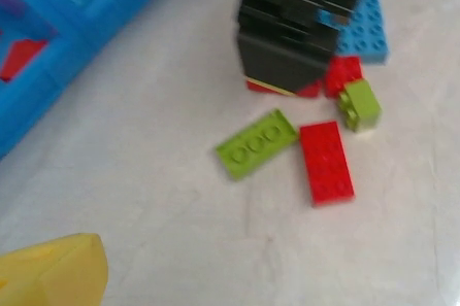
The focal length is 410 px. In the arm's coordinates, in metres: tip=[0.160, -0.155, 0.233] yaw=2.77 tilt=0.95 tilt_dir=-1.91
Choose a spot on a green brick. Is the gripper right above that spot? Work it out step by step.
Green brick: at (256, 143)
Going straight down, the gripper lands at: (297, 297)
Error right in the picture ~ -0.031 m
Error up in the picture ~ 0.115 m
Picture right, in the arm's axes = (cos(yaw), sin(yaw)) = (cos(2.77), sin(2.77)) = (-0.932, 0.363)
Picture up, in the arm's axes = (-sin(yaw), cos(yaw)) = (-0.363, -0.932)
Move = error right * picture right + error up * picture up = -0.031 * (-0.932, 0.363) + 0.115 * (-0.363, -0.932) = (-0.013, -0.118) m
Goal = tip + move = (0.160, -0.155) + (-0.013, -0.118) = (0.147, -0.273) m
Distance to move = sqrt((-0.013)**2 + (-0.118)**2) = 0.119 m
Lined up (within 0.02 m)? 0.119 >= 0.02, so no
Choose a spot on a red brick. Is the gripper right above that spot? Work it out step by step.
Red brick: at (326, 160)
Going straight down, the gripper lands at: (297, 297)
Error right in the picture ~ 0.025 m
Error up in the picture ~ 0.096 m
Picture right, in the arm's axes = (cos(yaw), sin(yaw)) = (cos(2.77), sin(2.77)) = (-0.932, 0.363)
Picture up, in the arm's axes = (-sin(yaw), cos(yaw)) = (-0.363, -0.932)
Move = error right * picture right + error up * picture up = 0.025 * (-0.932, 0.363) + 0.096 * (-0.363, -0.932) = (-0.058, -0.080) m
Goal = tip + move = (0.160, -0.155) + (-0.058, -0.080) = (0.102, -0.235) m
Distance to move = sqrt((-0.058)**2 + (-0.080)**2) = 0.099 m
Lined up (within 0.02 m)? 0.099 >= 0.02, so no
